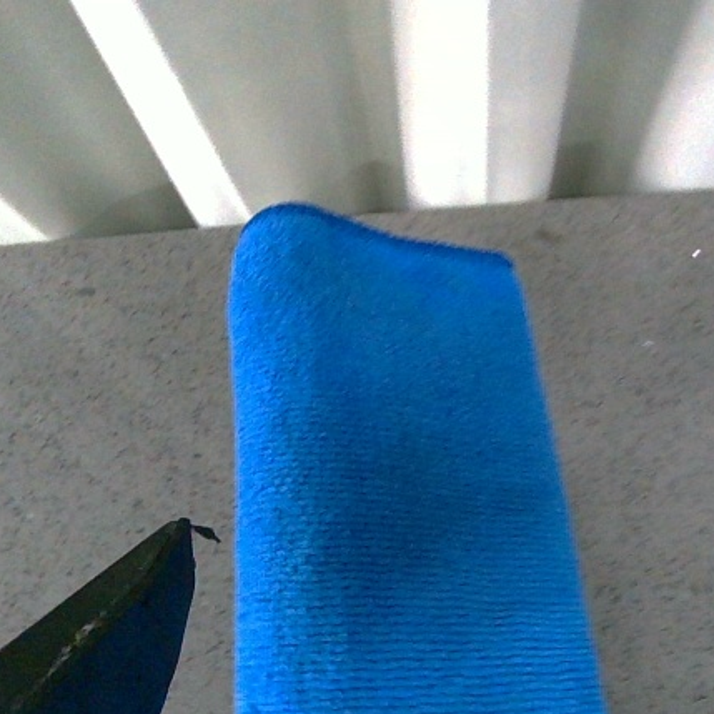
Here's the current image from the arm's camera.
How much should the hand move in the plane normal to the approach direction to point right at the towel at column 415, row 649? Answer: Left by 0.003 meters, down by 0.072 meters.
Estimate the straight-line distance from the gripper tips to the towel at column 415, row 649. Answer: 0.084 meters.
